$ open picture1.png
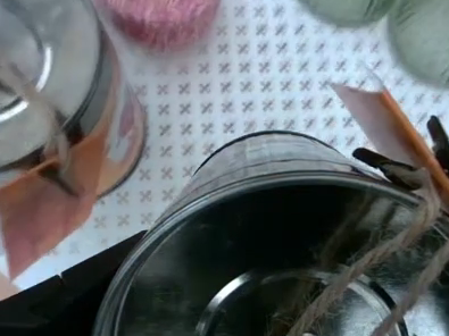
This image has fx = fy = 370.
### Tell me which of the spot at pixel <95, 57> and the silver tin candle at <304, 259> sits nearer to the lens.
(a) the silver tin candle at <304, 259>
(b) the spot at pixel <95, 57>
a

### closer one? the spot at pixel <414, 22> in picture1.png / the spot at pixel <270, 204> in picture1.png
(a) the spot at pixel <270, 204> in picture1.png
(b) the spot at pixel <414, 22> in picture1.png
a

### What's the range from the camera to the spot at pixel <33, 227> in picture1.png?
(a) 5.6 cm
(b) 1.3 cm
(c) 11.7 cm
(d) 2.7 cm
c

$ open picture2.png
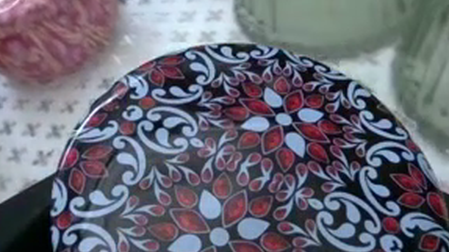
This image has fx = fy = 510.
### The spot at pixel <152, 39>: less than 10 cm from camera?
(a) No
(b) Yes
a

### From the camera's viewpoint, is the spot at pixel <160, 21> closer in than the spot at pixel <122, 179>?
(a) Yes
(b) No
b

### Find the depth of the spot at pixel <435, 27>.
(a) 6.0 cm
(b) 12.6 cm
b

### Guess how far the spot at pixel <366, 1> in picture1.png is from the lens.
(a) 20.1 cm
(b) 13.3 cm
a

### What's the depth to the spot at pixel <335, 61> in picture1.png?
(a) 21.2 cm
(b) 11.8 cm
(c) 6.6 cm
a

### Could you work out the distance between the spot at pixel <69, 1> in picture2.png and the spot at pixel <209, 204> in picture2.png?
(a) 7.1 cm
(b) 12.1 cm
b

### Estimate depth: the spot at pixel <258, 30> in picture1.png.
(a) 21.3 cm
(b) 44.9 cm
a

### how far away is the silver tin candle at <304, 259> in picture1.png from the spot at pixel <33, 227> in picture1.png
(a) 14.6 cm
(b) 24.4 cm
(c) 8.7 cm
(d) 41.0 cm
c

